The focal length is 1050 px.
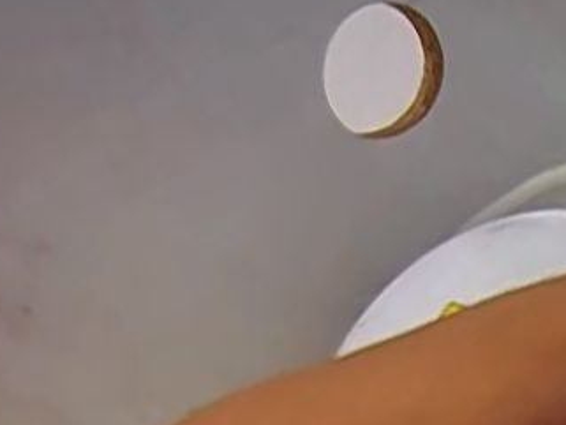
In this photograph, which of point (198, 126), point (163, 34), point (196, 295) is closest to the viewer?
point (163, 34)

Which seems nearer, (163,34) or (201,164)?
(163,34)

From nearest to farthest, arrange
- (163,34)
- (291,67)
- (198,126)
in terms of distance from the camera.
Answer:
(163,34), (198,126), (291,67)

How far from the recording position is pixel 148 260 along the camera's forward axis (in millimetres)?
445

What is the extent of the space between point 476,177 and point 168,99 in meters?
0.217

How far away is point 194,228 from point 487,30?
0.165m

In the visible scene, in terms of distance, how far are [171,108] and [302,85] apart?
9.1 cm

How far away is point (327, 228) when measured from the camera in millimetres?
489

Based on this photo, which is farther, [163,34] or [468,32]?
[468,32]

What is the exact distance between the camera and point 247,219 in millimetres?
452

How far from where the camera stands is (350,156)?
47.8 cm

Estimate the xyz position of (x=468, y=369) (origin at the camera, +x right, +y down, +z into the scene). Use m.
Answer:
(0.033, 0.028, 0.185)

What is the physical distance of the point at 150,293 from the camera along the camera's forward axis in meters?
0.463

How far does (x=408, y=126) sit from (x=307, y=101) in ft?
0.216

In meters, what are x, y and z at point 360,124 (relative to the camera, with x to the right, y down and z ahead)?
(0.035, -0.040, 0.480)

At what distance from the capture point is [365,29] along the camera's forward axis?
18.39 inches

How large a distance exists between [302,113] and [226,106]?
60 mm

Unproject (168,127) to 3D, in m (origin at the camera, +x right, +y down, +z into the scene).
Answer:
(-0.040, -0.030, 0.371)

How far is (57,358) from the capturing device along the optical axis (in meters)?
0.456

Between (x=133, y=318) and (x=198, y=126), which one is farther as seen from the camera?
(x=133, y=318)

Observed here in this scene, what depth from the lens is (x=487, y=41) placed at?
1.597 ft

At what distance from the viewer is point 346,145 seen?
0.475m

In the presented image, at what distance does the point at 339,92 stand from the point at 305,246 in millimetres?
74
